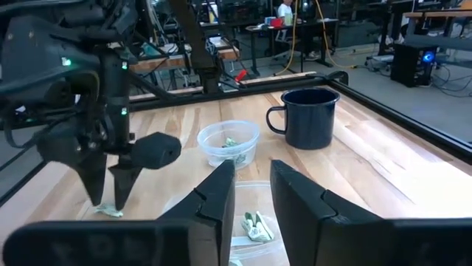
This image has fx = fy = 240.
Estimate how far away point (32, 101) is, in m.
0.221
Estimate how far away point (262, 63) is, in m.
4.010
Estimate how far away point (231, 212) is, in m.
0.088
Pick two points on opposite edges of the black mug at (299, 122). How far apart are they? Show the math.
Physical size ≈ 11.9 cm
Opposite edges: (295, 147), (306, 89)
Size in pixels = sqrt((306 - 295)^2 + (147 - 89)^2) = 59 px
